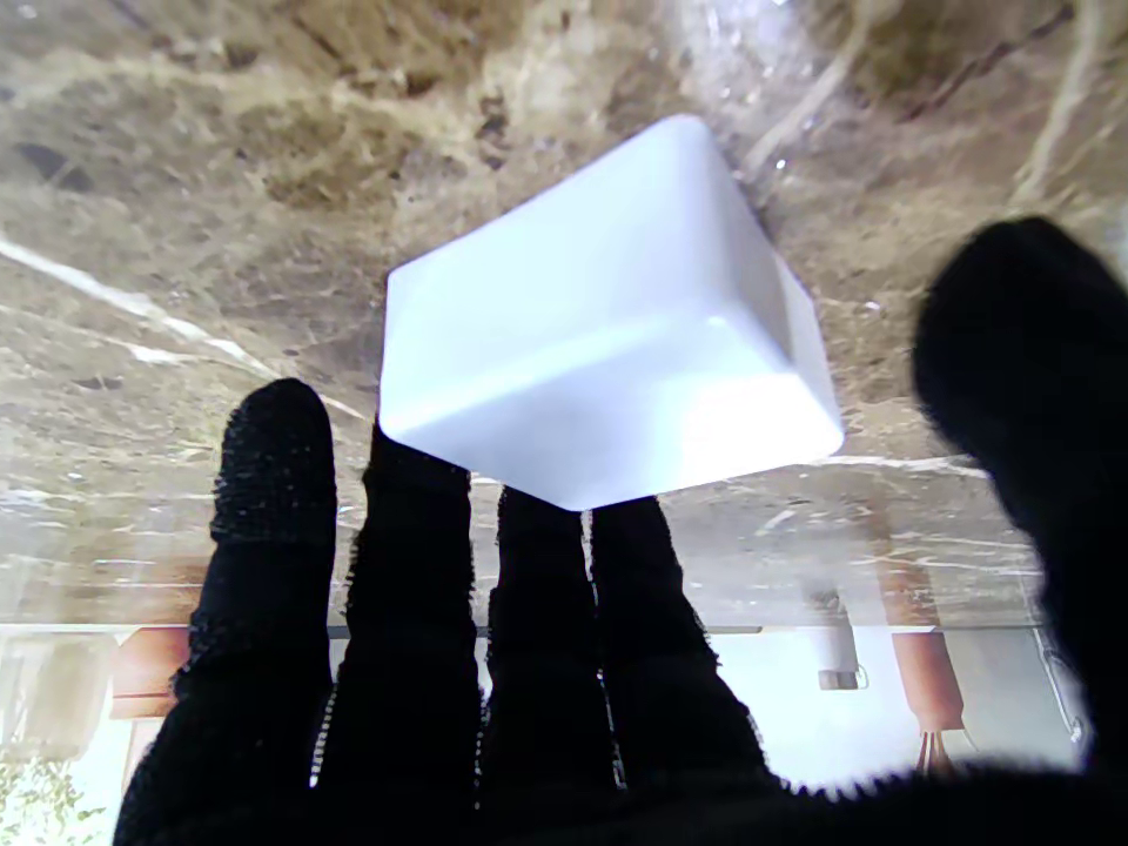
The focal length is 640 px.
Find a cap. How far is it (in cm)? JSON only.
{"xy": [603, 322], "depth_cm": 7.8}
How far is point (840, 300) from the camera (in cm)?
12.0
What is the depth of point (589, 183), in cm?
8.8
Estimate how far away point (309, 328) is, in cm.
12.4
